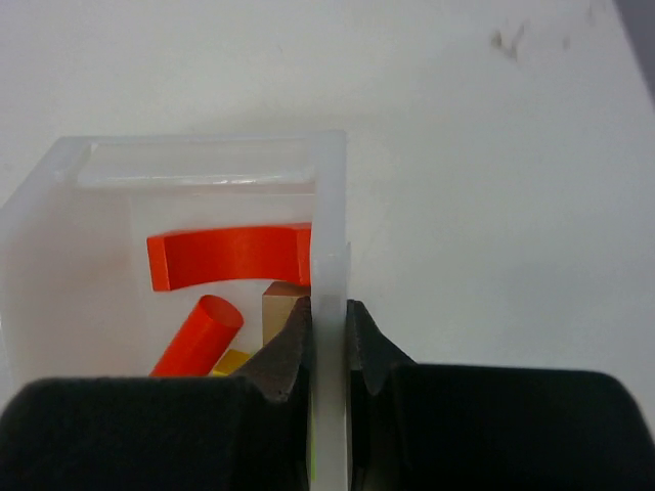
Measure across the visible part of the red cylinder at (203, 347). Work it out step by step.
Real size ~ 2.5 cm
Edges: (179, 331), (219, 358)
Size in pixels = sqrt((219 - 179)**2 + (358 - 331)**2) = 48 px
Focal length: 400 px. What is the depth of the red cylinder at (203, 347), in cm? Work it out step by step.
Depth = focal length * real size / size in pixels = 400 * 2.5 / 48 = 20.8 cm
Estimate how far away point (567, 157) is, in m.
0.290
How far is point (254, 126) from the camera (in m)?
0.270
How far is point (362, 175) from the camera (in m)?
0.274
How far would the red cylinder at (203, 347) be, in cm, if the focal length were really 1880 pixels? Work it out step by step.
Depth = focal length * real size / size in pixels = 1880 * 2.5 / 48 = 97.9 cm
